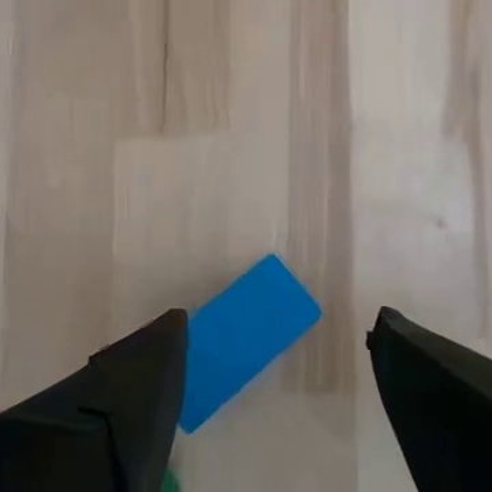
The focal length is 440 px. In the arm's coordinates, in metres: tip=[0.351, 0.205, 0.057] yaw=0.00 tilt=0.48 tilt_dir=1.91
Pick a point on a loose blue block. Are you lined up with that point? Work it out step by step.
Loose blue block: at (241, 339)
Going straight down, the gripper lands at: (297, 313)
Error right in the picture ≈ -0.018 m
Error up in the picture ≈ -0.009 m
Picture right, in the arm's axes = (cos(yaw), sin(yaw)) = (cos(0.00), sin(0.00)) = (1.000, 0.000)
Picture up, in the arm's axes = (-sin(yaw), cos(yaw)) = (0.000, 1.000)
Move = error right × picture right + error up × picture up = -0.018 × (1.000, 0.000) + (-0.009) × (0.000, 1.000) = (-0.018, -0.009) m
Goal = tip + move = (0.351, 0.205) + (-0.018, -0.009) = (0.333, 0.196) m
Distance to move = √((-0.018)² + (-0.009)²) = 0.02012 m
Lined up (within 0.02 m)? 0.02012 ≥ 0.02, so no
